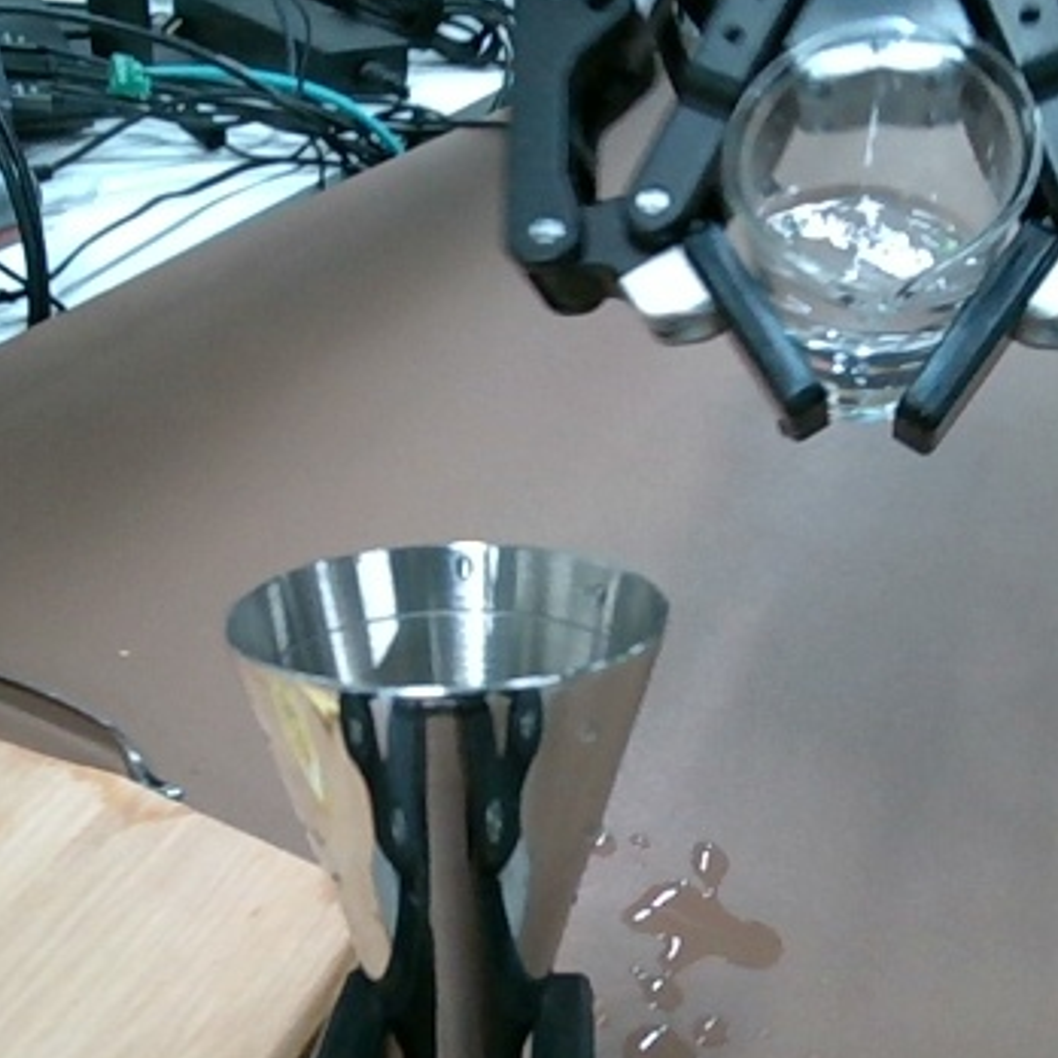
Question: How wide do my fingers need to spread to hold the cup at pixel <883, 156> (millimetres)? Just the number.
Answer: 53

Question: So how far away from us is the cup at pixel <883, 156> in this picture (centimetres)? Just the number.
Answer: 21.0

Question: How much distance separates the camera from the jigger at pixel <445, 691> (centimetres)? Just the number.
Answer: 10.5

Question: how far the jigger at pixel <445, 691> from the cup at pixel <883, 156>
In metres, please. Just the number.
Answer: 0.153

